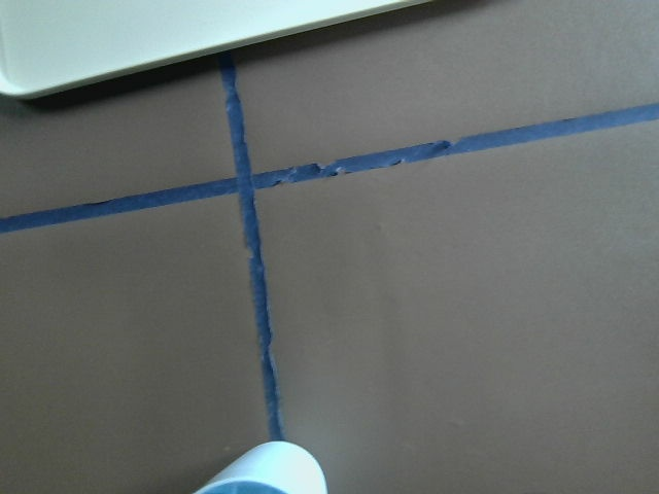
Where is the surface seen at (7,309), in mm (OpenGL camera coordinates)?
(-209, -41, -306)

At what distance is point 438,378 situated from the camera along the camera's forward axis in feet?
0.943

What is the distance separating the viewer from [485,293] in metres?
0.290

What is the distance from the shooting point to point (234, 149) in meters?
0.306

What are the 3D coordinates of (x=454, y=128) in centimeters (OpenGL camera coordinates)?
(7.8, 7.4, -29.9)

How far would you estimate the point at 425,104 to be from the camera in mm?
302

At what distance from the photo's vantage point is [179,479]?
291mm

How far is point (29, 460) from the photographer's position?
0.298 meters

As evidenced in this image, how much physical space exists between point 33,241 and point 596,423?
1.206ft

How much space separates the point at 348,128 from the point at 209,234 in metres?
0.111

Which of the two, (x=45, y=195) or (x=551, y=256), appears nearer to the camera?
(x=551, y=256)

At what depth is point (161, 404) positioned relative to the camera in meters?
0.296

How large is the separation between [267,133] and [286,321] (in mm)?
121

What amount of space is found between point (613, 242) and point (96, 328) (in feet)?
1.066

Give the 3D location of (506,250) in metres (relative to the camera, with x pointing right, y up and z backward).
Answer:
(0.107, -0.003, -0.291)

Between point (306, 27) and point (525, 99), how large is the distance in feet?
0.478

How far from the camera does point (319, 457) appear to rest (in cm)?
28.7

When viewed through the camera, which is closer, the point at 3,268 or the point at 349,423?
the point at 349,423

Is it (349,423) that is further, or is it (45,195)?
(45,195)

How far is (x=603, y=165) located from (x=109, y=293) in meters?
0.319

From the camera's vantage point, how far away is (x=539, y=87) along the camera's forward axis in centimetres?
29.8
